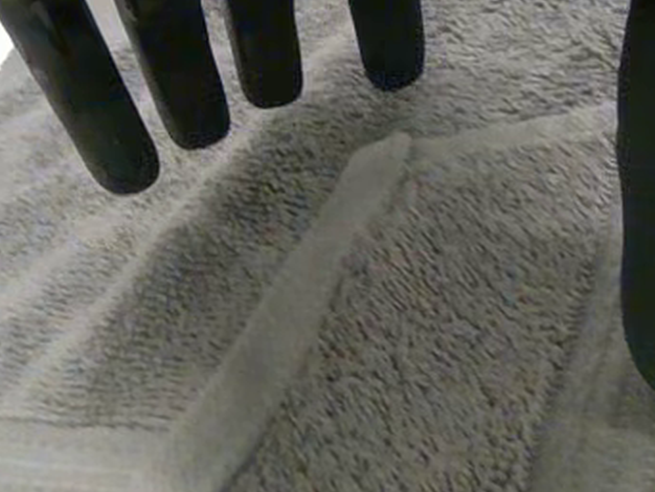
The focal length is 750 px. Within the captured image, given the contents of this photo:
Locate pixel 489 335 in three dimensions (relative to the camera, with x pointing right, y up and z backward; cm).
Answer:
(3.0, -1.7, -13.7)

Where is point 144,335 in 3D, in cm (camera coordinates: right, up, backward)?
(-4.4, -2.2, -18.4)

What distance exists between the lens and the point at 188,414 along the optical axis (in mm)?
160

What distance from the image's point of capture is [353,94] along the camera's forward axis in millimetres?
191

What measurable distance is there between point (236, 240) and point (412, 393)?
0.223ft

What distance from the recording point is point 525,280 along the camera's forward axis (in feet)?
0.46

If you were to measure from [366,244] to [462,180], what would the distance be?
0.02 m

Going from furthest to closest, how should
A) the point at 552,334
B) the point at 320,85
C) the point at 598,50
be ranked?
the point at 320,85 > the point at 598,50 > the point at 552,334

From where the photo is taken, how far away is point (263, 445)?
144 millimetres

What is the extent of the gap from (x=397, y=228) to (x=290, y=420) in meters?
0.04

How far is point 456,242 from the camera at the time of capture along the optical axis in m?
0.15

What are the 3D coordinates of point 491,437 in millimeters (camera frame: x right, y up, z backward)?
(28, -33, -124)

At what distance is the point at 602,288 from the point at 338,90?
91 mm

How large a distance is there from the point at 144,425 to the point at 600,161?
0.368 ft

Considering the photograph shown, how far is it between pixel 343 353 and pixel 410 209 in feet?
0.11

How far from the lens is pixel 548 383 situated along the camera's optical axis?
0.13m

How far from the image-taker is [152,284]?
193 mm

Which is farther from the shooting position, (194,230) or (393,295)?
(194,230)

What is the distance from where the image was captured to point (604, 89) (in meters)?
0.15

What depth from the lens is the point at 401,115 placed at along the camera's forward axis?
7.08 inches

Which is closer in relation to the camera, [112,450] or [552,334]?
[552,334]

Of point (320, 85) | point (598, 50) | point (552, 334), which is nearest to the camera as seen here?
point (552, 334)

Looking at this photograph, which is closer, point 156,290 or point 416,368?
point 416,368
